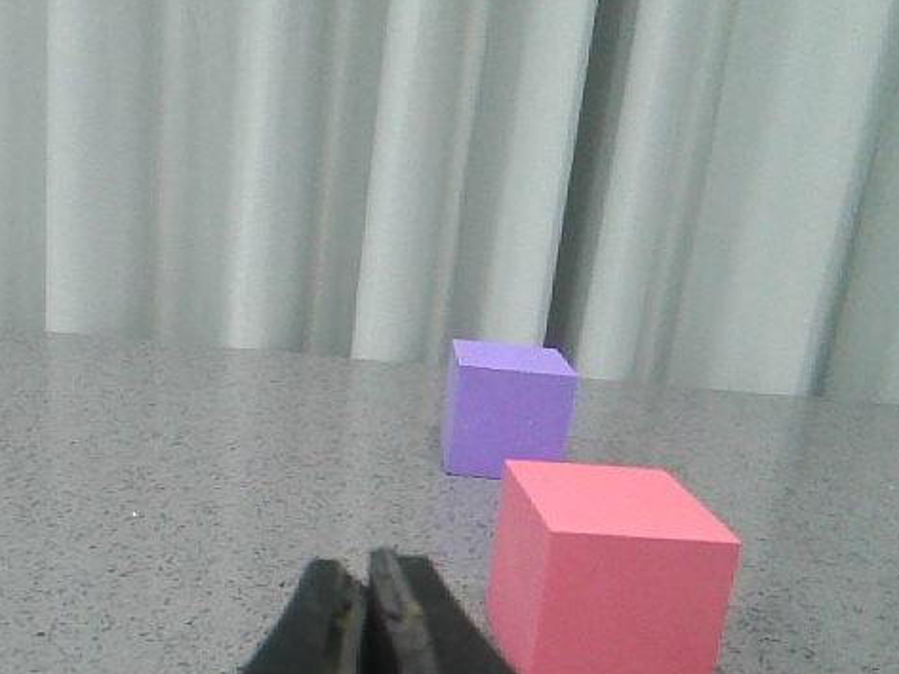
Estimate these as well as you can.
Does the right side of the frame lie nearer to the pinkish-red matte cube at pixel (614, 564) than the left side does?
yes
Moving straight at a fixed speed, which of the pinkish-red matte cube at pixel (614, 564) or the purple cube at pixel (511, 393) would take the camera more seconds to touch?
the purple cube
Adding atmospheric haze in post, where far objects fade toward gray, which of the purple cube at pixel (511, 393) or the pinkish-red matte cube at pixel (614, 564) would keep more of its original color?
the pinkish-red matte cube
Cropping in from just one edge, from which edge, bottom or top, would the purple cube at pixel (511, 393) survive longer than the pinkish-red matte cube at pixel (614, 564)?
bottom
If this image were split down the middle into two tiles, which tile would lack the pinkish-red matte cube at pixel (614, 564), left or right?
left
